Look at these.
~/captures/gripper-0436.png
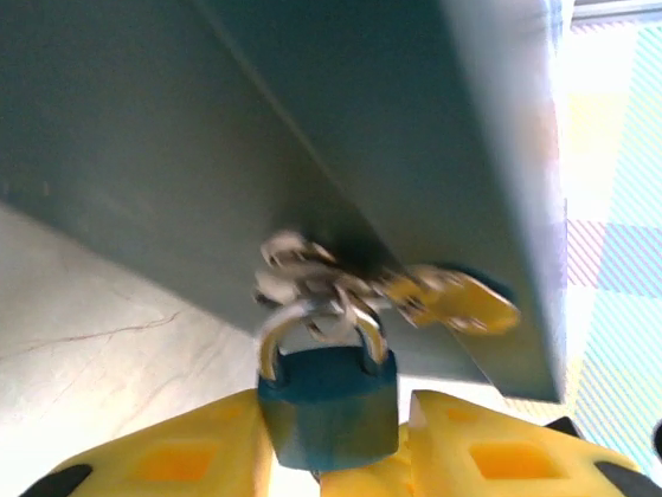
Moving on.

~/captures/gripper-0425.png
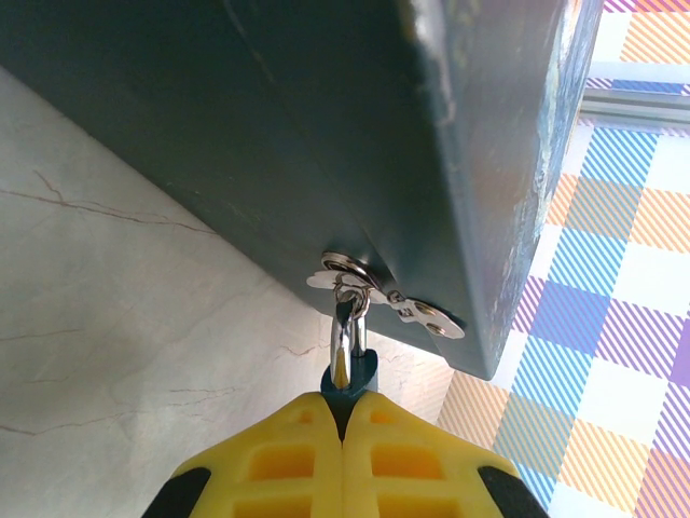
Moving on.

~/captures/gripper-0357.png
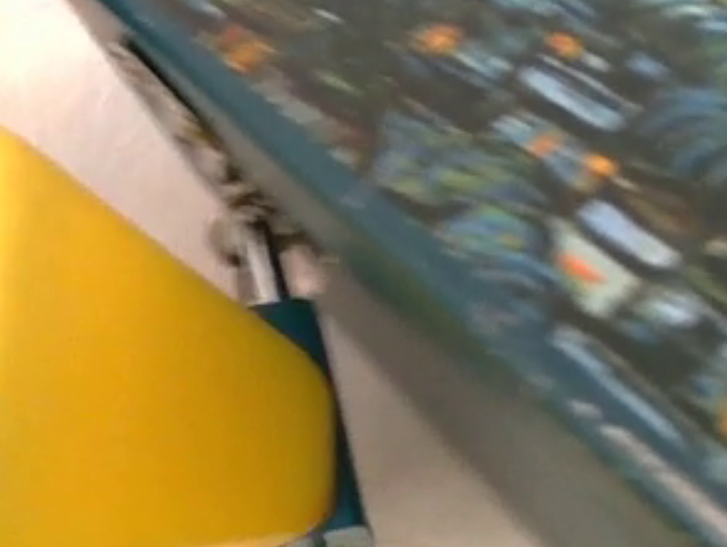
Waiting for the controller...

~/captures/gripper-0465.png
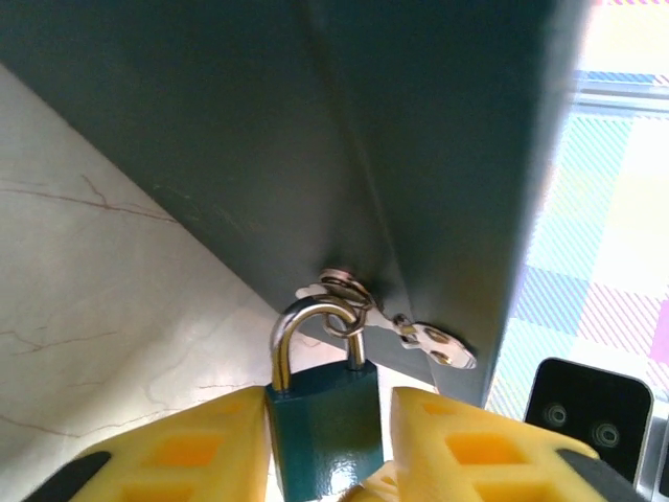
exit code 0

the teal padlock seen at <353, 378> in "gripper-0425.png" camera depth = 9.2 cm
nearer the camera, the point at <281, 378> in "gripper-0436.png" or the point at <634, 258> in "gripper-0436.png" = the point at <281, 378> in "gripper-0436.png"
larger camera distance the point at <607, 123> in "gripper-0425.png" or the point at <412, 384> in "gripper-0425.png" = the point at <607, 123> in "gripper-0425.png"
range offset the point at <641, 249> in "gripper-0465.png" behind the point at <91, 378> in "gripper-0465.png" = 50.7 cm
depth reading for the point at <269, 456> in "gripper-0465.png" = 8.3 cm
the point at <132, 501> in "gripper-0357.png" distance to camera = 6.5 cm
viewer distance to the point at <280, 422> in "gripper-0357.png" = 8.1 cm
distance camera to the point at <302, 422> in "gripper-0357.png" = 8.5 cm
